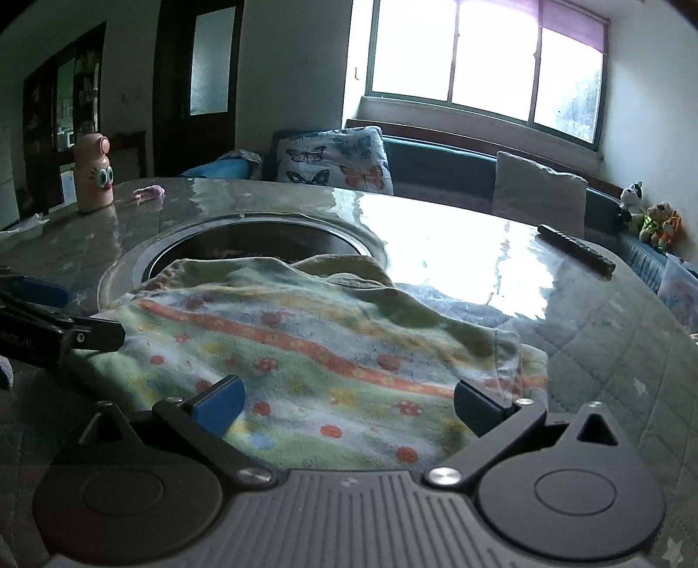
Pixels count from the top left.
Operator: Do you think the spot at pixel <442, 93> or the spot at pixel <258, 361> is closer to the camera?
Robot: The spot at pixel <258, 361>.
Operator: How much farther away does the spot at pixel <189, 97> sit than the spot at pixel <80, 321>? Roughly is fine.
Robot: Around 2.0 m.
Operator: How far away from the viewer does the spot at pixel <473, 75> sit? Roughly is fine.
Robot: Around 2.0 m.
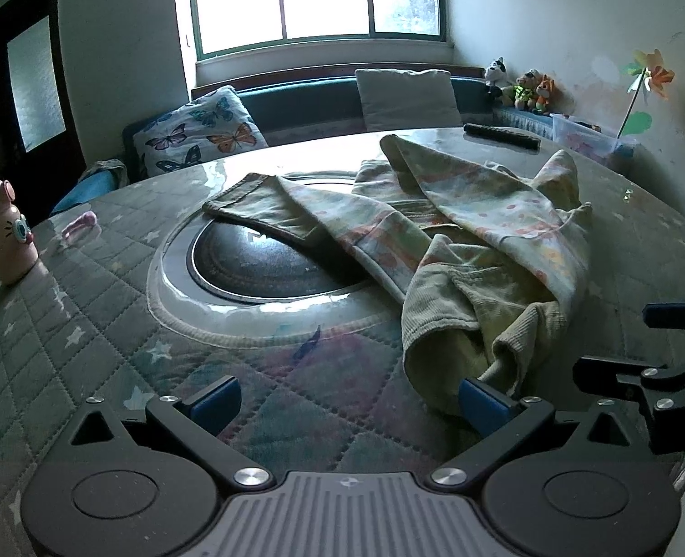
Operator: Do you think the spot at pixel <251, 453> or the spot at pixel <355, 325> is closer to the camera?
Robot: The spot at pixel <251, 453>.
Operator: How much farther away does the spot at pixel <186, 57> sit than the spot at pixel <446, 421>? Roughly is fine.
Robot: Around 1.5 m.
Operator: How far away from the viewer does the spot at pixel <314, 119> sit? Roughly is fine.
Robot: Around 1.8 m.
